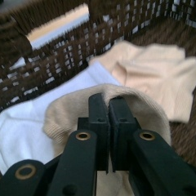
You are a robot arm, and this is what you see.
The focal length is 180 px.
The camera is separated from the surface at x=5, y=168 by six inches.
Measured from the camera, the surface at x=119, y=58 sits behind the surface at x=140, y=145 by seven inches.
Between the white sock at x=23, y=131 and the surface at x=64, y=40, the lens is nearest to the white sock at x=23, y=131.
The range from the camera to the surface at x=39, y=137 is seven inches.
